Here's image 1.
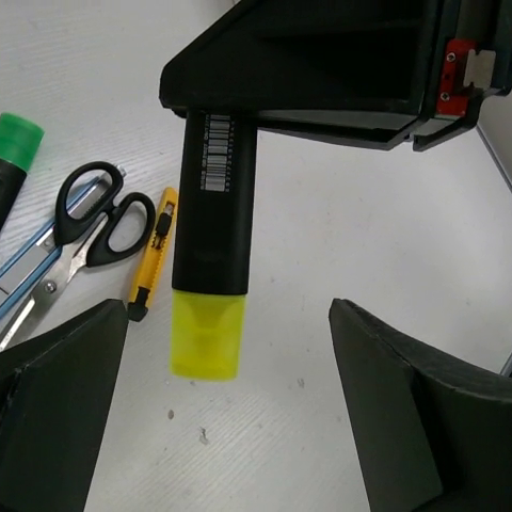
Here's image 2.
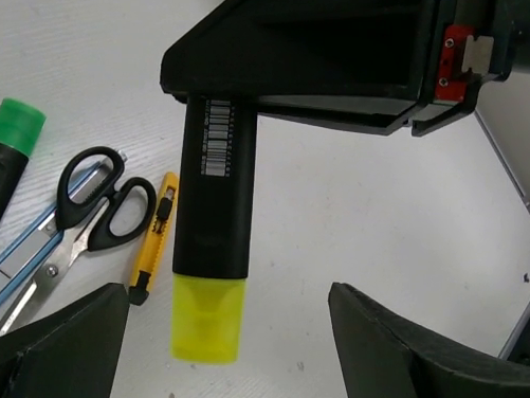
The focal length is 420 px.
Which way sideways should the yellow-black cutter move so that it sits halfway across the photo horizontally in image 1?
Right.
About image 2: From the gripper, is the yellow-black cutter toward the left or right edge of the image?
Left.
